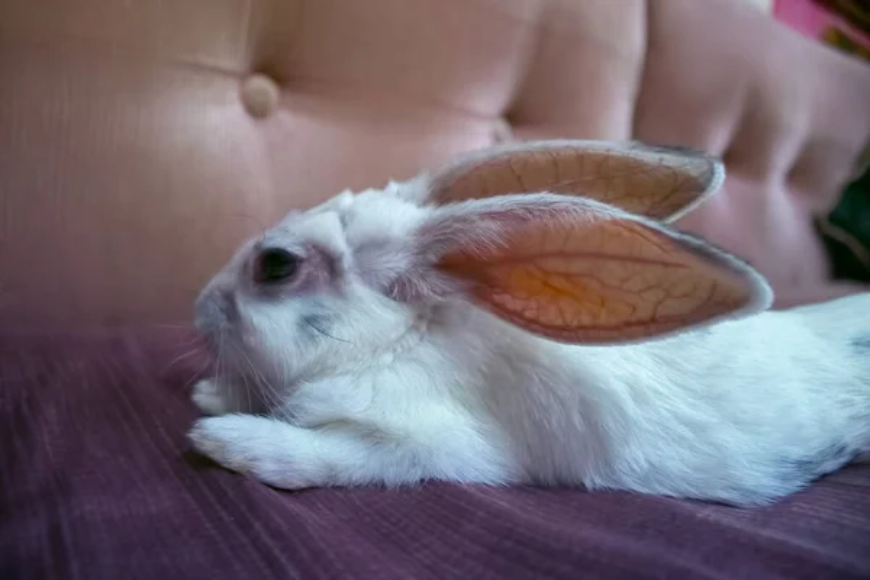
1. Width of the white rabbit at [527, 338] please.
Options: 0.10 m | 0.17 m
0.10 m
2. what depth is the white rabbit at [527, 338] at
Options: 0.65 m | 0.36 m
0.36 m
